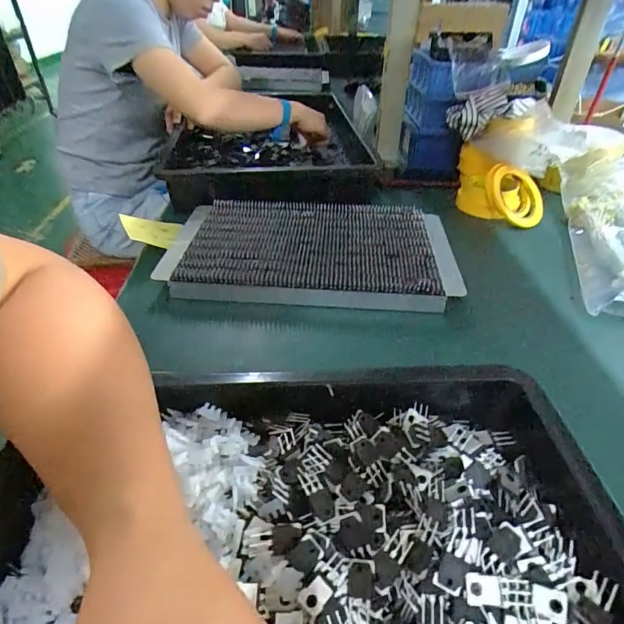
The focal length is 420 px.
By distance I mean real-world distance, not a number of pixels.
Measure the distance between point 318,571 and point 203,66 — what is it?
127.2cm

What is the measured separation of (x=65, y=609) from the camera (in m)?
0.220

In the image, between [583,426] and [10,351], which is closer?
[10,351]

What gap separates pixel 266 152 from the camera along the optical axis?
33.47 inches

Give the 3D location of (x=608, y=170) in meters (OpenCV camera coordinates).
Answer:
(0.522, -0.250, 0.743)

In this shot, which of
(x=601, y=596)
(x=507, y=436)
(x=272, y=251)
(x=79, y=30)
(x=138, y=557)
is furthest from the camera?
(x=79, y=30)

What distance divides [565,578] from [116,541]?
0.245 m

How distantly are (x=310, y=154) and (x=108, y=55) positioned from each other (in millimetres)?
427

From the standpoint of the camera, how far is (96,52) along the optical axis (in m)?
0.818

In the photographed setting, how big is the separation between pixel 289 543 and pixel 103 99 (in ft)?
3.079

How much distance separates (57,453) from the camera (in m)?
0.209

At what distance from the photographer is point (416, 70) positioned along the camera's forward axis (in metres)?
0.896

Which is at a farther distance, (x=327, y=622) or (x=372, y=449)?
(x=372, y=449)

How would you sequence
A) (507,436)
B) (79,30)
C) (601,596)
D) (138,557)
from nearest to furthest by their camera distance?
(138,557) → (601,596) → (507,436) → (79,30)

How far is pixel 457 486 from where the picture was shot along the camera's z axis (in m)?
0.276

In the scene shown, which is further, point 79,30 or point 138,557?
point 79,30

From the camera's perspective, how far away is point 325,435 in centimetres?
31.3

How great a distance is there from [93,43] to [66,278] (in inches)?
30.94

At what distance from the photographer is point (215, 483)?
10.43 inches

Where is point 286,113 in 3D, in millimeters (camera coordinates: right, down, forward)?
(-51, -392, 829)

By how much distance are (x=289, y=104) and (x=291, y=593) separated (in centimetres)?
83.8

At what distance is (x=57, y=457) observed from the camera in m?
0.209

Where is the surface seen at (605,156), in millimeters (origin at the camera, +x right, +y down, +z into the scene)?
(535, -283, 768)
